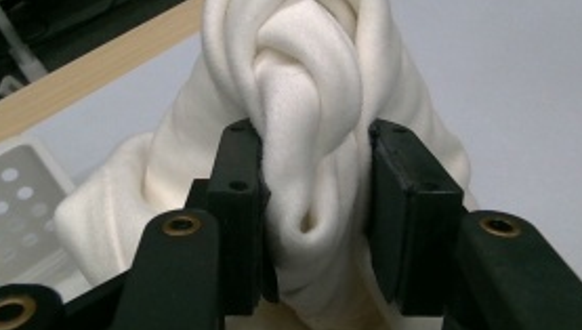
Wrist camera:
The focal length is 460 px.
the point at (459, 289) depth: 7.8 cm.
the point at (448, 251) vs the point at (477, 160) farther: The point at (477, 160).
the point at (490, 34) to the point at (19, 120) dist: 43.3 cm.
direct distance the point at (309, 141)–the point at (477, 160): 25.1 cm.
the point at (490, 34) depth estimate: 39.3 cm.
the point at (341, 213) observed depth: 9.2 cm.
